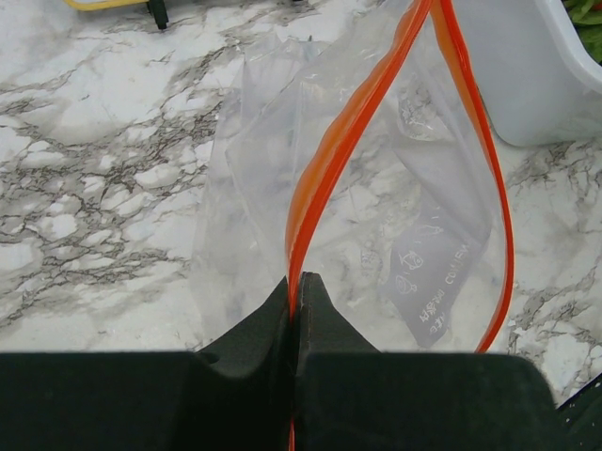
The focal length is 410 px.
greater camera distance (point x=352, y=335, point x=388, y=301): point x=388, y=301
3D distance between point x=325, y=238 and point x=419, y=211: 4 inches
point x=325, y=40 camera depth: 18 inches
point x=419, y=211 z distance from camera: 16 inches
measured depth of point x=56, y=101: 16 inches
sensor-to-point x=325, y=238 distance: 15 inches
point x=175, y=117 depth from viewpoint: 16 inches
